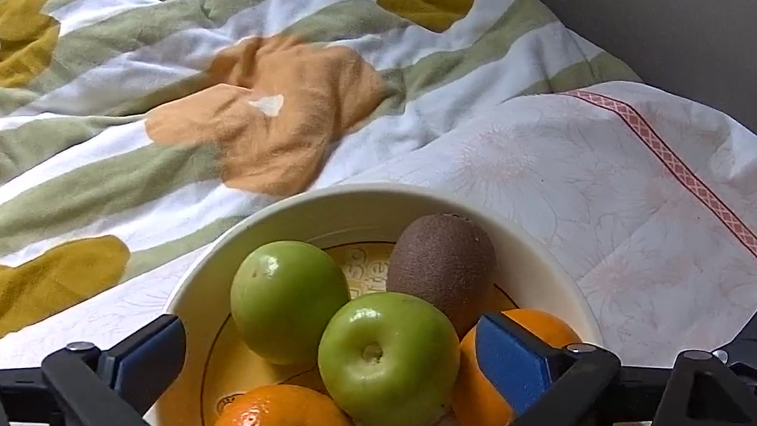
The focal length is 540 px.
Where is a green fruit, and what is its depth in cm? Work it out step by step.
Location: (288, 286)
Endpoints: (255, 352), (314, 246)
Apparent span = √((314 - 255)² + (352 - 246)²) = 121 px
Real span ≈ 5.2 cm
Distance = focal length · real span / apparent span = 540 · 5.2 / 121 = 23.2 cm
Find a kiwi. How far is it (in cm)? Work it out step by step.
Location: (444, 260)
Endpoints: (399, 236), (488, 294)
Apparent span = √((488 - 399)² + (294 - 236)²) = 106 px
Real span ≈ 4.9 cm
Distance = focal length · real span / apparent span = 540 · 4.9 / 106 = 25.0 cm
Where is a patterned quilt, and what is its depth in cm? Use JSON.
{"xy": [6, 154], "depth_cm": 58.0}
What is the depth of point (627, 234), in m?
0.291
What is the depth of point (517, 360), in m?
0.119
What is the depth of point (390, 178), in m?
0.335
